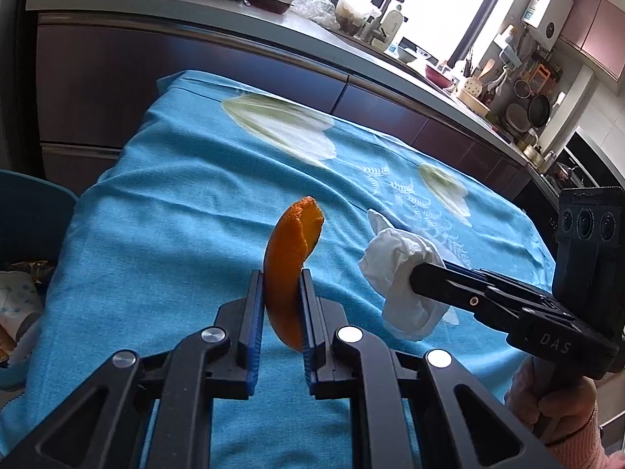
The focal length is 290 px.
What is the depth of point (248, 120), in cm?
34.2
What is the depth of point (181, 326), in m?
0.151
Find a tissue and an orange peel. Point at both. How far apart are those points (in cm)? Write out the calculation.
Tissue: at (398, 278), depth: about 15.0 cm
Orange peel: at (289, 258), depth: about 11.5 cm
Gap across the image: about 6.5 cm
Depth gap = 15.0 - 11.5 = 3.5 cm
Distance = sqrt(gap across the image^2 + depth gap^2) = sqrt(6.5^2 + 3.5^2) = 7.4 cm
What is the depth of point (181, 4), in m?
0.433
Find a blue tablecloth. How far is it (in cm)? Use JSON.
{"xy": [180, 230], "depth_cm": 19.3}
